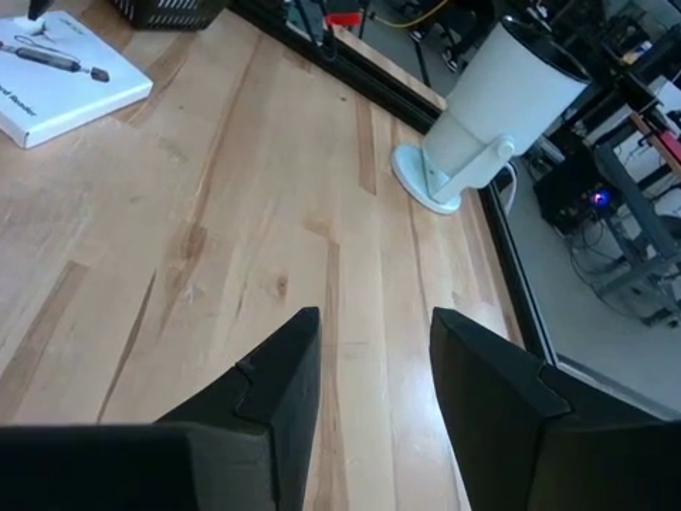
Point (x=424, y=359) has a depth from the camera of 37.2 centimetres.
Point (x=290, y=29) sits 55.5 centimetres from the camera.
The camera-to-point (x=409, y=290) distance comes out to 41.5 centimetres.
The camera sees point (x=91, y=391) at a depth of 21.9 centimetres.
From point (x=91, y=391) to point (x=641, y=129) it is 393.0 centimetres.
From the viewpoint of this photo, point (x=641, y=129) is 327.0 centimetres away.
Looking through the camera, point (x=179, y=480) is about 3.4 centimetres away.
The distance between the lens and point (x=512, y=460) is 6.9 centimetres.
